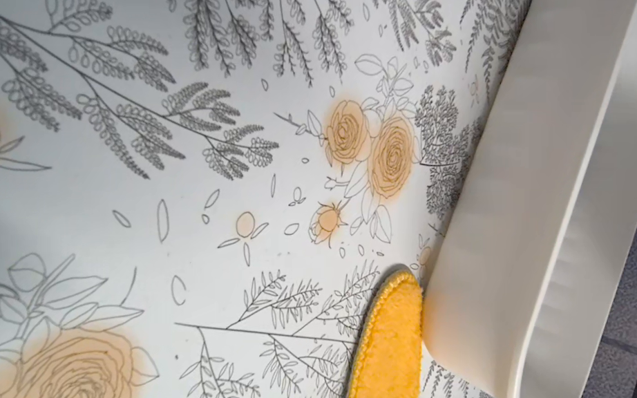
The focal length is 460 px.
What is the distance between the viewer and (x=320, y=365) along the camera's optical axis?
0.23m

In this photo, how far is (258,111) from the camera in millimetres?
172

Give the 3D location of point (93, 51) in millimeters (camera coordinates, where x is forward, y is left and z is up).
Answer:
(126, 60, 37)

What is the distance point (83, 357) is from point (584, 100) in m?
0.27

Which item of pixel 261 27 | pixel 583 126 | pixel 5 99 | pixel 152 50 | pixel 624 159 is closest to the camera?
pixel 5 99

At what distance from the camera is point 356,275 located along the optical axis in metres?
0.24

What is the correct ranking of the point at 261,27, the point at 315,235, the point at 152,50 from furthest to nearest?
the point at 315,235 > the point at 261,27 > the point at 152,50

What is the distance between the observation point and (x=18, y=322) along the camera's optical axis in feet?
0.40

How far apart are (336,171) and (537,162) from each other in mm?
129

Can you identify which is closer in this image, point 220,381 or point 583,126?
point 220,381

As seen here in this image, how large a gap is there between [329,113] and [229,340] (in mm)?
97

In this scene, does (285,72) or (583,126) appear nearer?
(285,72)

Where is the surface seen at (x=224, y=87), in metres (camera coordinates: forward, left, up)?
(0.158, 0.032, 0.035)

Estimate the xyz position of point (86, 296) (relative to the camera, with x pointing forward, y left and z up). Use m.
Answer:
(0.135, 0.069, -0.027)

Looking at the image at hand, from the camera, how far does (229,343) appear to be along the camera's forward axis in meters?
0.18

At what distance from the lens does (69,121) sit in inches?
4.87

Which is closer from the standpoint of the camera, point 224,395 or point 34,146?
point 34,146

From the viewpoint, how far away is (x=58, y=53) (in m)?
0.12

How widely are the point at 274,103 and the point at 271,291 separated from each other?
7.2 cm

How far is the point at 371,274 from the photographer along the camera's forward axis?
25.1 centimetres

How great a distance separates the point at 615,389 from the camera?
0.73 meters

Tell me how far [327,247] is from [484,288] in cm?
10.2

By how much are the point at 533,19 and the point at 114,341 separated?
31.0 centimetres
